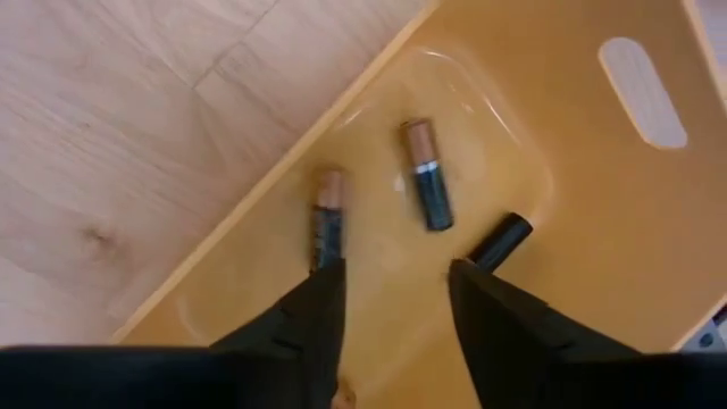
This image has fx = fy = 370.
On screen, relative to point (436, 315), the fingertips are higher.
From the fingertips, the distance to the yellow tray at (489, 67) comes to 101 mm.
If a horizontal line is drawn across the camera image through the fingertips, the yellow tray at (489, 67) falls above it.
